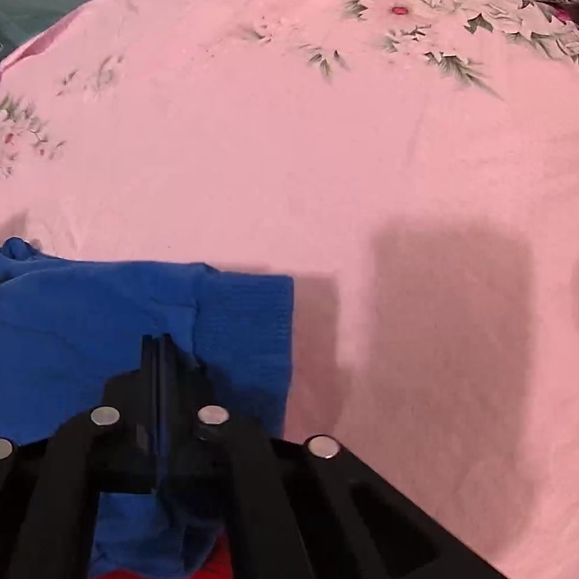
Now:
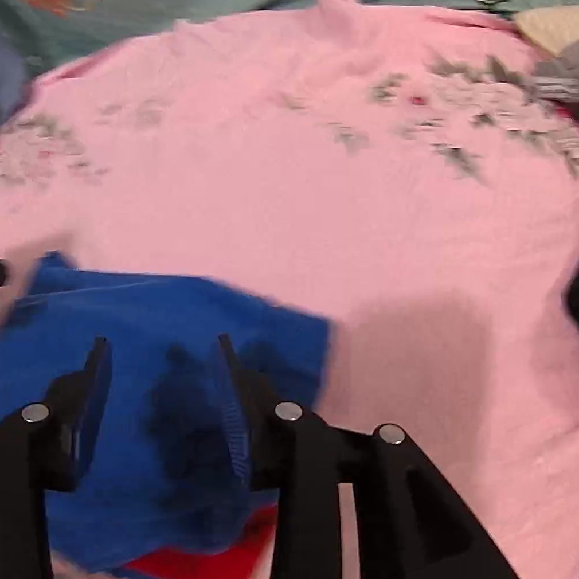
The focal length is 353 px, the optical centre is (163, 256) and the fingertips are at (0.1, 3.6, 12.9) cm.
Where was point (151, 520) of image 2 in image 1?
[105, 539]
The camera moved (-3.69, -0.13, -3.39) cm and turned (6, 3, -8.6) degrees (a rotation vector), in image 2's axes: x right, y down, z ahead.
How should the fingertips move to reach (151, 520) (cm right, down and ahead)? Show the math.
Same point in image 1: (105, 539)
Lens distortion: too large to triangulate
Depth ≈ 12.6 cm
Right of the camera ≈ -0.6 cm
Down from the camera ≈ 11.9 cm
From the fingertips = (right, down, depth) − fingertips = (-0.6, 11.9, 12.6) − (0.1, 3.6, 12.9) = (-0.7, 8.3, -0.3) cm
Between the fingers? no
